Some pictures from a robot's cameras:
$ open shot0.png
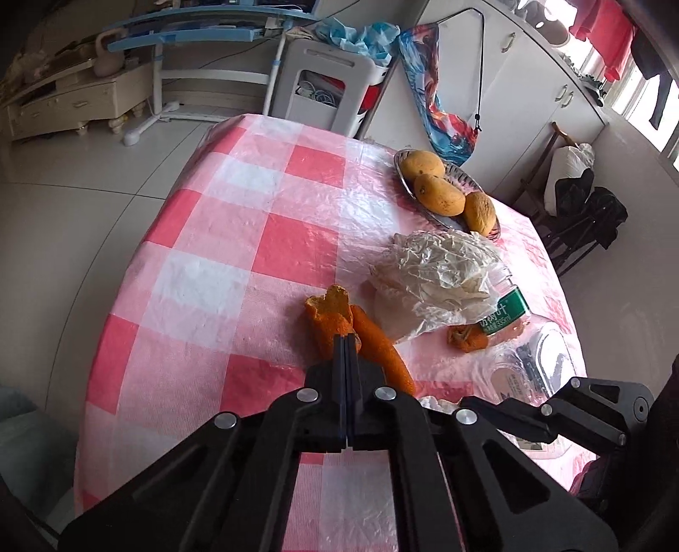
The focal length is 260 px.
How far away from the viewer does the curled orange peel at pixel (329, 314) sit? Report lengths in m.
Approximately 0.146 metres.

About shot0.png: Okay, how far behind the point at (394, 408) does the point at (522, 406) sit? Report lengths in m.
Approximately 0.028 metres.

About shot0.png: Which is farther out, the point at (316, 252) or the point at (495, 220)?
The point at (495, 220).

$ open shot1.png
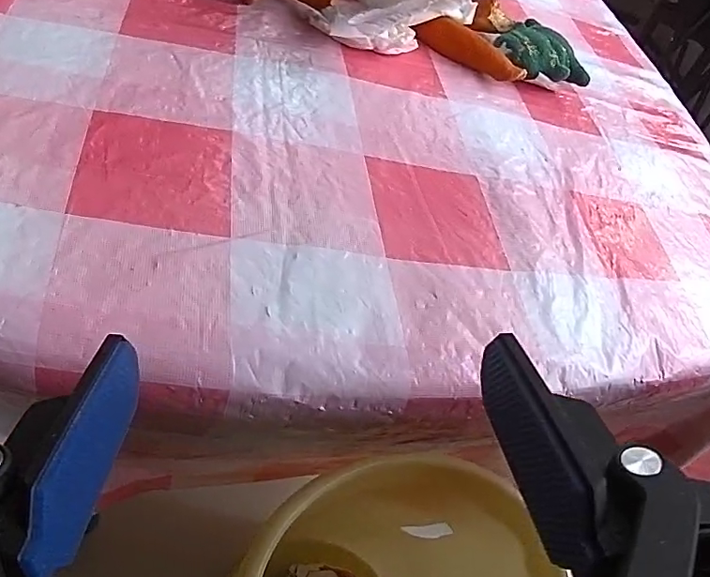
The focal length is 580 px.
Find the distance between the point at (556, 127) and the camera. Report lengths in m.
Approximately 0.309 metres.

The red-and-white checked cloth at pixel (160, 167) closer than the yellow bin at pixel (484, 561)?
Yep.

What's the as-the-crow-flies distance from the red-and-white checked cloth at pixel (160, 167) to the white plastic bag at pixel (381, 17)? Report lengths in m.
Approximately 0.141 metres.

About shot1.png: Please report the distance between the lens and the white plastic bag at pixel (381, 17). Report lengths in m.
Approximately 0.262 metres.

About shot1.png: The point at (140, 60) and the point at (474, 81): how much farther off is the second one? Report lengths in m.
Approximately 0.085 metres.

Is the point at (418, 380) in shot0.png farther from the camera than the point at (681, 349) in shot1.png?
Nope.

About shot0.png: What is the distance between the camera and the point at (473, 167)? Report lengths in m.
Approximately 1.104 metres.

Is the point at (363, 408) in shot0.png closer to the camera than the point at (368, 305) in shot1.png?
Yep.

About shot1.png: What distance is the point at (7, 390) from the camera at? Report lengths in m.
Approximately 0.145 metres.

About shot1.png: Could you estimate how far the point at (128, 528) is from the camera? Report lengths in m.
Approximately 0.490 metres.

